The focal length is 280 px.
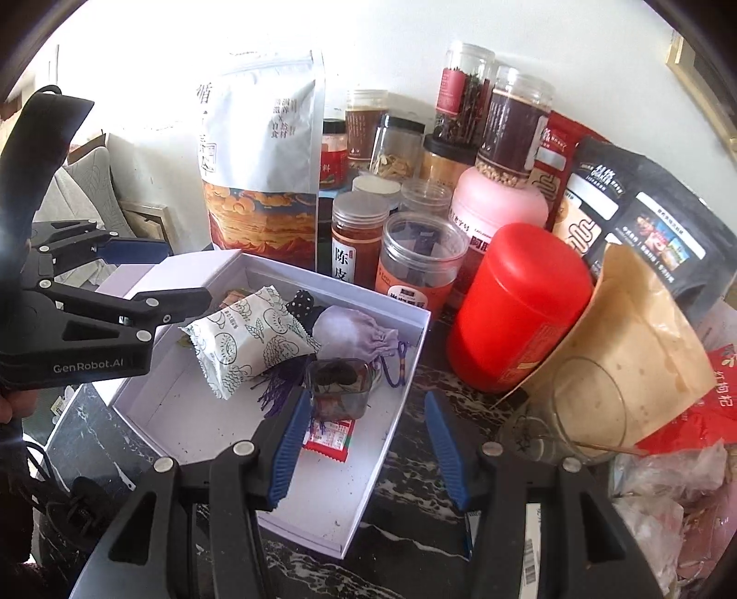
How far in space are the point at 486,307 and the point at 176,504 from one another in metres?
0.236

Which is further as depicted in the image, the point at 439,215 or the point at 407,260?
the point at 439,215

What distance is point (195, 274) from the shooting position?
28.2 centimetres

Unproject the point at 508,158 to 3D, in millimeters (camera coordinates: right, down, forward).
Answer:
(134, -151, 211)

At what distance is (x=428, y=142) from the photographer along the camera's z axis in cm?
29.7

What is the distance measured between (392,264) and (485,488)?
0.223m

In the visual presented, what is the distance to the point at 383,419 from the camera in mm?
247

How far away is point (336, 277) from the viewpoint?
0.325 meters

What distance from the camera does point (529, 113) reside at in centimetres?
17.0

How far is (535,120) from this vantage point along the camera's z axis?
17.3 centimetres

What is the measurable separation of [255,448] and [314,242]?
26.1cm

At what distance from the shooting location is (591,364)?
0.181m

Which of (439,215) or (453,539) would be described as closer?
(453,539)

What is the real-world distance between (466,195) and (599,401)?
23.4cm

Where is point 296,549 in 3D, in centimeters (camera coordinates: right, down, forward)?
(-5.6, 18.6, 16.7)

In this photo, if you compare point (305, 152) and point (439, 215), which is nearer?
point (305, 152)

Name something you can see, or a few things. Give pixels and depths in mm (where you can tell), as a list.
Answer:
- lilac pouch [354,332]: 238 mm
- white snack packet [248,341]: 207 mm
- red sachet [329,436]: 208 mm
- drinking glass [580,410]
- red canister [516,309]: 194 mm
- open white box [160,415]: 219 mm

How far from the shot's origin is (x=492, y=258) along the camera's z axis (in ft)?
0.681
